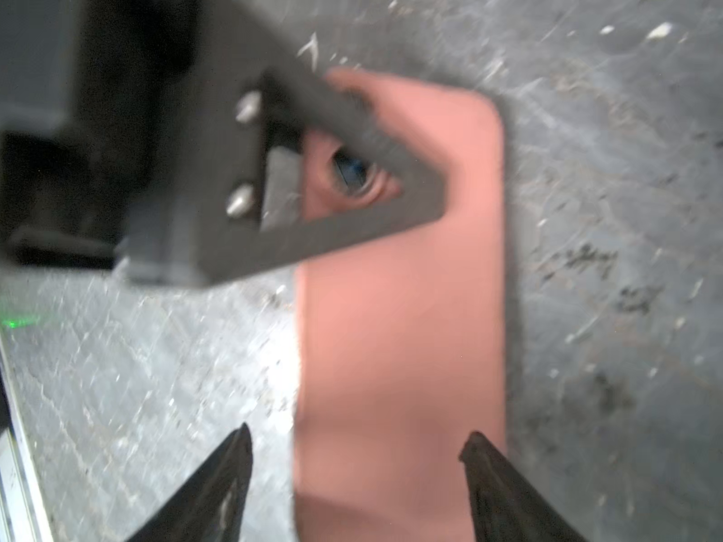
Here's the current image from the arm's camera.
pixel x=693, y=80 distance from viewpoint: 10.8 cm.
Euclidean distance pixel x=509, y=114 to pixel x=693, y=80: 5.8 cm.
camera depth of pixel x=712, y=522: 9.5 cm.
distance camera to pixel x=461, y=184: 11.3 cm.
